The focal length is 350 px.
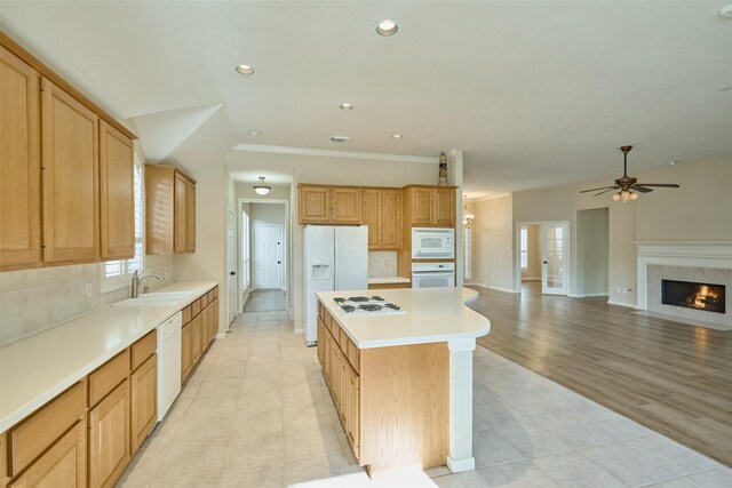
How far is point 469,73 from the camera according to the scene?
2904 mm

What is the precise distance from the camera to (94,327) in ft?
7.41

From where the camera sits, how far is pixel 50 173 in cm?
172

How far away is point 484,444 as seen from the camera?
2.42 m

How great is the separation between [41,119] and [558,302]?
9.06 metres

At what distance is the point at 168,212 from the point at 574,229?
8995mm

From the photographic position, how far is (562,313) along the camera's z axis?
6820mm

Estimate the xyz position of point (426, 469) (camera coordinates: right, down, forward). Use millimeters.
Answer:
(370, 1387, 2133)

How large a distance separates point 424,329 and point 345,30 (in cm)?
202

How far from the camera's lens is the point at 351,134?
14.9ft

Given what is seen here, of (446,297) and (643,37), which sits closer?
(643,37)

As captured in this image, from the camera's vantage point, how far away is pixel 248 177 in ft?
20.6

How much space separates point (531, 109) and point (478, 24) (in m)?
1.79

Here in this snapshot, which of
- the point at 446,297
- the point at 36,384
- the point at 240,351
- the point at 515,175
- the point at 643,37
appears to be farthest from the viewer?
the point at 515,175

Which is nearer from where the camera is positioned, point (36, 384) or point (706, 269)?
point (36, 384)

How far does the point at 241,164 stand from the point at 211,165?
432 mm

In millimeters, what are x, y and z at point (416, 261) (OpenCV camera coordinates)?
(764, 258, 5203)

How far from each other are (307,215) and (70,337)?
10.8 ft

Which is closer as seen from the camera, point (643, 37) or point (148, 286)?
point (643, 37)

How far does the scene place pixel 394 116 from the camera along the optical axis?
3883mm

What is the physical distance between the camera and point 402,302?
3078mm

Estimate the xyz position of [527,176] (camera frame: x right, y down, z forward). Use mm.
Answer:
(3486, -1453, 7461)

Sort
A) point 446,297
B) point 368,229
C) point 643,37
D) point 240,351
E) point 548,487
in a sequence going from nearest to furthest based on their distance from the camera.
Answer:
point 548,487
point 643,37
point 446,297
point 240,351
point 368,229
